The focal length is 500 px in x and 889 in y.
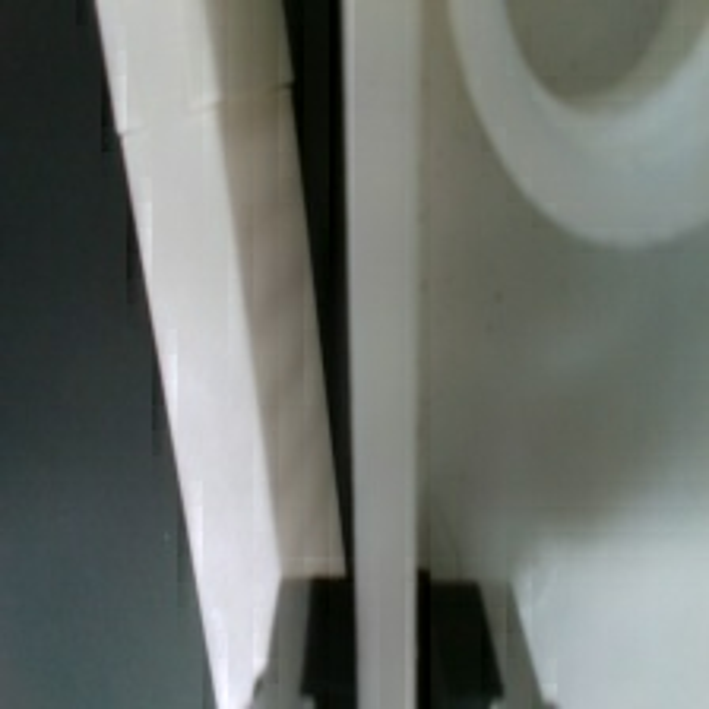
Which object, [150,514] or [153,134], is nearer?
[153,134]

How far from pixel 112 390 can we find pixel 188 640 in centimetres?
4.8

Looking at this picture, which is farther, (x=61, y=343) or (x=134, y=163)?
(x=61, y=343)

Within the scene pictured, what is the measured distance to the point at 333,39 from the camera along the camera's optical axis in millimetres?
106

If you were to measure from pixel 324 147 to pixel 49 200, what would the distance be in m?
0.081

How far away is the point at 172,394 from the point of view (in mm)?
99

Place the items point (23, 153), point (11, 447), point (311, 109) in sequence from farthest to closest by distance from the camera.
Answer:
point (11, 447)
point (23, 153)
point (311, 109)

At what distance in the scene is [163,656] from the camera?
15.7 centimetres

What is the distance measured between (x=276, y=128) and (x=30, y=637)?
148 millimetres

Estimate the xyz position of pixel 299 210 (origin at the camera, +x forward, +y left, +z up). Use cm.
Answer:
(11.1, 1.4, 1.7)

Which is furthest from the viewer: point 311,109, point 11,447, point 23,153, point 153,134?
point 11,447

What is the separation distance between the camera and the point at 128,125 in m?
0.090

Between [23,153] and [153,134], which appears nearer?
[153,134]

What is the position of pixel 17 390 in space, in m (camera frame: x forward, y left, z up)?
(0.154, 0.105, -0.007)

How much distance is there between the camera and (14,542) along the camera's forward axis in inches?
6.62

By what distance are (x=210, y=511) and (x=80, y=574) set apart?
0.284ft

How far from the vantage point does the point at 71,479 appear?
0.154m

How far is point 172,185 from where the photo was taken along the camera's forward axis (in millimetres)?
90

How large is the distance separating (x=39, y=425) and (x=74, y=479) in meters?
0.014

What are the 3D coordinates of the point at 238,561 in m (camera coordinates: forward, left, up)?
(0.103, 0.025, -0.025)

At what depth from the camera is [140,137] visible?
0.090 meters

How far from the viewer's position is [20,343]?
15.0 cm

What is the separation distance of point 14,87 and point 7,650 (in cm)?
11.8
